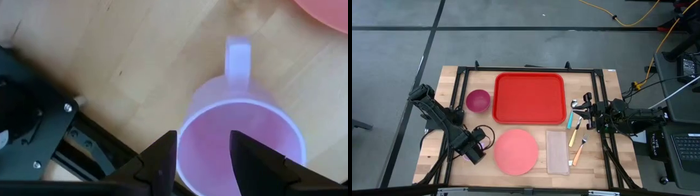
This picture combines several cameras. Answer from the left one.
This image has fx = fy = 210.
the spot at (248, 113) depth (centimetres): 20
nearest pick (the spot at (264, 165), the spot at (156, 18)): spot at (264, 165)
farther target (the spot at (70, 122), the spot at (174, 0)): spot at (70, 122)
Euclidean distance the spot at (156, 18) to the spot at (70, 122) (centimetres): 15
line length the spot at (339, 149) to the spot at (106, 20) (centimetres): 30
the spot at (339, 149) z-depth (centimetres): 23
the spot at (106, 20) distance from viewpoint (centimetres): 22
